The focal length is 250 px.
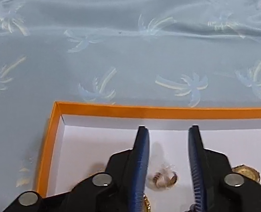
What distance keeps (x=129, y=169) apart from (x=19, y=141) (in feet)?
0.44

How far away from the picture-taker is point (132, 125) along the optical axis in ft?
0.63

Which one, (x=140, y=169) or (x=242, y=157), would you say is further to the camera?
(x=242, y=157)

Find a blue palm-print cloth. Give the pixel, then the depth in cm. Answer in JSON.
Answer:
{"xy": [168, 32], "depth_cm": 27.5}

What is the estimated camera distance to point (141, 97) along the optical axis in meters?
0.22

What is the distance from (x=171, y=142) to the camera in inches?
7.58

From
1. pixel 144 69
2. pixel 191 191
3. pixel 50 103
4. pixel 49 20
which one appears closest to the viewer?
pixel 191 191

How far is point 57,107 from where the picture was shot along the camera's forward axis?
0.18 m

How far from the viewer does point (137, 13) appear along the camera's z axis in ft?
0.89

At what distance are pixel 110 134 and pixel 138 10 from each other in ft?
0.51

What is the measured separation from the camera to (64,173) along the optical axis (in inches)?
6.87

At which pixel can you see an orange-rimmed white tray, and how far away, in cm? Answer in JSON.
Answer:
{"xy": [176, 113], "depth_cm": 18.3}

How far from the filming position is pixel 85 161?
0.18m

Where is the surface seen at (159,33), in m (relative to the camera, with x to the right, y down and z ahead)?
(0.034, -0.084, 0.275)

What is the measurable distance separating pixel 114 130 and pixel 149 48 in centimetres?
10.9

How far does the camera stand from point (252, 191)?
70 mm

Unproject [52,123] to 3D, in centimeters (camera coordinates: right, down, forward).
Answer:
(-5.5, 1.3, 16.9)

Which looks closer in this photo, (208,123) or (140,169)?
(140,169)

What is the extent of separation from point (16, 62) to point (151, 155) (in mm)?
168

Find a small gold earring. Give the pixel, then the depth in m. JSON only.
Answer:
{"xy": [163, 178], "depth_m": 0.176}
